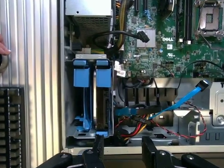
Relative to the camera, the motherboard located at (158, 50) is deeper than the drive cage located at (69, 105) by 109 mm.
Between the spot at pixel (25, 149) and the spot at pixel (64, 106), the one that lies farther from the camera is the spot at pixel (25, 149).
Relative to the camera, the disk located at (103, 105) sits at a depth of 216 mm.
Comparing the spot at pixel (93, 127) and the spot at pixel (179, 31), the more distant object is the spot at pixel (179, 31).
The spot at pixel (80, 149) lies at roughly 199 mm from the camera.
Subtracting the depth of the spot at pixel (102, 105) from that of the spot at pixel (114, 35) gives 124 mm.
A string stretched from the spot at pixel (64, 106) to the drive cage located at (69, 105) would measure 41 mm.
